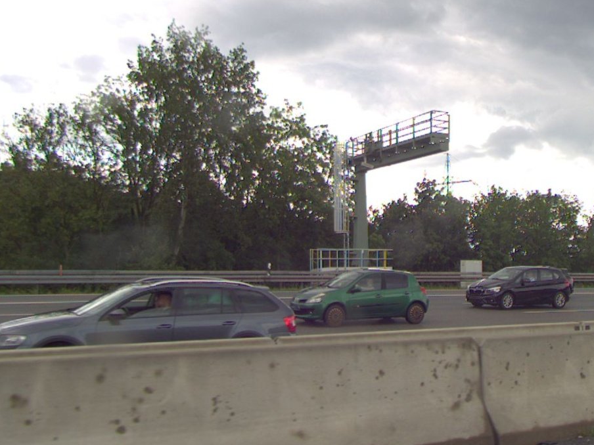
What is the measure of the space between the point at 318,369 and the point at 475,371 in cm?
142

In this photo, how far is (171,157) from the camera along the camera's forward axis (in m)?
62.9

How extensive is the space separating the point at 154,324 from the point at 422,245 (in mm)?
67148

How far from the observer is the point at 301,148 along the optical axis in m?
61.9

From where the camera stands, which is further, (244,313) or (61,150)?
(61,150)

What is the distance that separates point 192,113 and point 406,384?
1786 inches

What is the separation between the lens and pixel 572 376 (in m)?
5.52

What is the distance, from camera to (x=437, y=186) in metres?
78.1

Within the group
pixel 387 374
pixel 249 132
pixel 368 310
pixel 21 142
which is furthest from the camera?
pixel 249 132

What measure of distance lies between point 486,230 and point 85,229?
44794 mm

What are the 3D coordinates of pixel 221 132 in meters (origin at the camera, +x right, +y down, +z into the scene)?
(-6.41, -7.36, 56.58)

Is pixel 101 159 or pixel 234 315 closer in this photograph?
pixel 234 315

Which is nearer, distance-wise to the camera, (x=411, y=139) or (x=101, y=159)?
(x=411, y=139)

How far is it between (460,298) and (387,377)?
819 inches

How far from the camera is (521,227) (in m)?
76.1

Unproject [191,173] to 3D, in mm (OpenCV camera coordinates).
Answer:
(-8023, -3615, 51070)

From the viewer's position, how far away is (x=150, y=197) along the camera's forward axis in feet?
193

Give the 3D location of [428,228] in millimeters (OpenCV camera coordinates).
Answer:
(15856, 697, 76930)

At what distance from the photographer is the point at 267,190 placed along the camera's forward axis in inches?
2503

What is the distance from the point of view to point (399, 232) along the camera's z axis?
255ft

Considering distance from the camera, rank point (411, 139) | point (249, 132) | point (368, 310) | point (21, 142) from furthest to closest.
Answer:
point (249, 132) → point (21, 142) → point (411, 139) → point (368, 310)

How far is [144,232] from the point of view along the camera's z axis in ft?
192

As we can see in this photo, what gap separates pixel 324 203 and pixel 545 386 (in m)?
54.8
